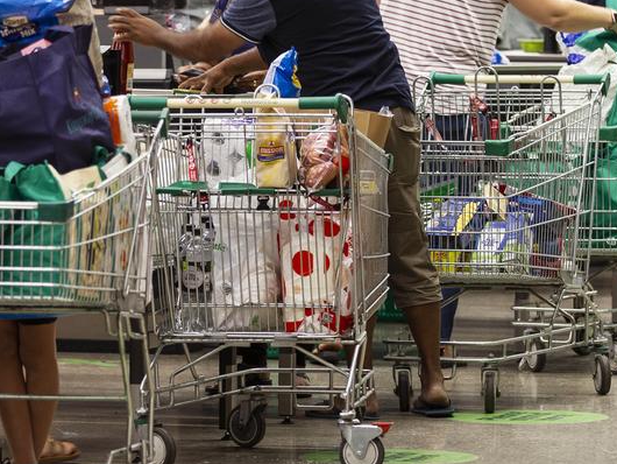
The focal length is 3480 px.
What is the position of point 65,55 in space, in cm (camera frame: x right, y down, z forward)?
(-55, -40, 781)

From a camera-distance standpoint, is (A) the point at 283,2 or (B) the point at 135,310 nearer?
(B) the point at 135,310

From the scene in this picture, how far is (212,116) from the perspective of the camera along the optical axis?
30.4 ft

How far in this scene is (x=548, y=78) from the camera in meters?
11.4

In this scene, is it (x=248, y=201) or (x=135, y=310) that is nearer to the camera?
(x=135, y=310)

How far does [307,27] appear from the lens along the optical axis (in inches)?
408

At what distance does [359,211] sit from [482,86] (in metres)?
2.92

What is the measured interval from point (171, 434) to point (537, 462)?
4.80 ft

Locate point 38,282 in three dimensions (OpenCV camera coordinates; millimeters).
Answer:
(-574, 108, 7399)

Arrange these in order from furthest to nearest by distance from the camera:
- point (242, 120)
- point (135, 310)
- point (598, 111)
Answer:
point (598, 111) > point (242, 120) > point (135, 310)

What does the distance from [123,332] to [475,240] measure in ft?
12.0

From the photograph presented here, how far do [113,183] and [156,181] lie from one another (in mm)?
1597

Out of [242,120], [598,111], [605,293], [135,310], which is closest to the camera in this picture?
[135,310]

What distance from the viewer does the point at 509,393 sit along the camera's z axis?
12.2 meters

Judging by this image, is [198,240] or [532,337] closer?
[198,240]

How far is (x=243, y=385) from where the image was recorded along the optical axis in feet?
36.3

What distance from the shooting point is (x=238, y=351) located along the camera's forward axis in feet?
38.5

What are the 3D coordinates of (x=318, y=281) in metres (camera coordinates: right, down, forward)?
(0.03, 0.13, 9.43)

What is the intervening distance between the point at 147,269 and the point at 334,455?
2.24 metres

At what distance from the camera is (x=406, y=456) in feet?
32.6

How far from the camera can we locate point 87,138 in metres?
7.84

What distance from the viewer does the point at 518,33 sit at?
19377mm

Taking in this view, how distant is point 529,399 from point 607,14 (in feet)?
4.44
